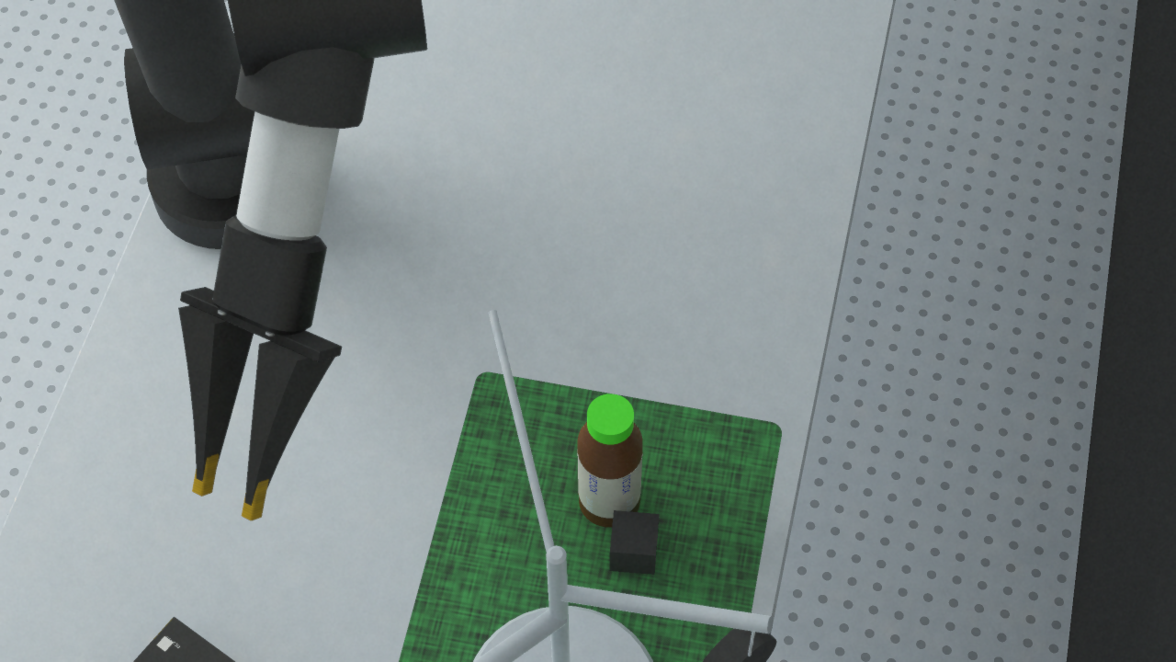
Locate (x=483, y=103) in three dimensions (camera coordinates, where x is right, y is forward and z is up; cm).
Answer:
(-8.3, 147.4, 18.0)

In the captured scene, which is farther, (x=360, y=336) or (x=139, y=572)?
(x=360, y=336)

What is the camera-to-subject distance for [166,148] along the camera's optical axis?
1.307 m

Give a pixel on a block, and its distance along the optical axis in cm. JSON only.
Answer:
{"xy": [634, 542], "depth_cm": 124.1}

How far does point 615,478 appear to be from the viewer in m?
1.217

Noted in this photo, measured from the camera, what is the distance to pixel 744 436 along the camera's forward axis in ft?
4.320

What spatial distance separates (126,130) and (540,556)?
1.154 metres

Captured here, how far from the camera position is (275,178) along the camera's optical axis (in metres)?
0.979

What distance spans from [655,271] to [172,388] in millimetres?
364

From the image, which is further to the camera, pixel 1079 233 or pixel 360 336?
pixel 1079 233

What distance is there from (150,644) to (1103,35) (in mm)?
1535

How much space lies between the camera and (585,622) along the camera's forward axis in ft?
4.031

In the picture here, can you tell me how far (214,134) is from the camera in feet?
4.286

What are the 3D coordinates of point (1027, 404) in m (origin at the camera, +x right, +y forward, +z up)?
(0.478, 2.021, -0.079)

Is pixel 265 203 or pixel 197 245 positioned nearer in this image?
pixel 265 203

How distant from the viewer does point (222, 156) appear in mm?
1331

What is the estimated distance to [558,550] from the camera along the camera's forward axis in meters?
1.016

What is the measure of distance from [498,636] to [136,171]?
1.143 meters
